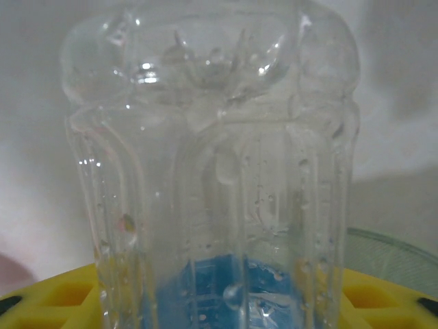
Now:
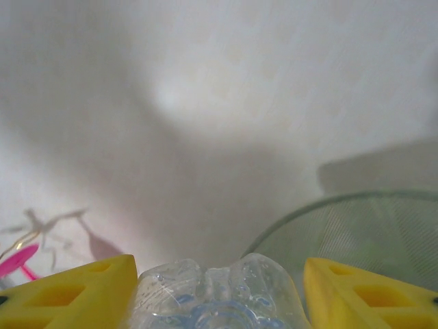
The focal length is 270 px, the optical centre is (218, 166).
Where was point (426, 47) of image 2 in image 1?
[376, 102]
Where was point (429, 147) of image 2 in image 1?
[363, 187]
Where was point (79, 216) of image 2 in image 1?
out of view
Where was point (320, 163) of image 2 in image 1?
[272, 191]
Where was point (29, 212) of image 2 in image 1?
out of view
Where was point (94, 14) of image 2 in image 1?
out of view
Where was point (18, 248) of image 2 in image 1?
out of view
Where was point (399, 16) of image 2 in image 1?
[361, 70]
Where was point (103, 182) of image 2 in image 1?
[17, 187]
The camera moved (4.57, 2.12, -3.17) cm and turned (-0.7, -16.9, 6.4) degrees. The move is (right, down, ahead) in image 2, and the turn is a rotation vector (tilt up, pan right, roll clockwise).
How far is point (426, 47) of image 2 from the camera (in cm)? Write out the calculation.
Match in image 1: (376, 102)
Lens distortion: small
Without the rotation = (376, 102) rotated by (0.7, 16.9, -6.4) degrees = (499, 54)
Parallax in x = 499 - 426 = 73 px
Pixels from centre = 499 - 218 = 281 px
Depth = (focal length · move right - pixels from centre · move ahead) / parallax = (270 · 4.57 - 281 · (-3.17)) / 73 = (1233.9 - (-890.77)) / 73 = 2124.67 / 73 = 29.1 cm
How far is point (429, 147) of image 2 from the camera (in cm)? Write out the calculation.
Match in image 1: (363, 187)
Lens distortion: small
Without the rotation = (363, 187) rotated by (0.7, 16.9, -6.4) degrees = (491, 163)
Parallax in x = 491 - 429 = 62 px
Pixels from centre = 491 - 218 = 273 px
Depth = (focal length · move right - pixels from centre · move ahead) / parallax = (270 · 4.57 - 273 · (-3.17)) / 62 = (1233.9 - (-865.41)) / 62 = 2099.31 / 62 = 33.9 cm
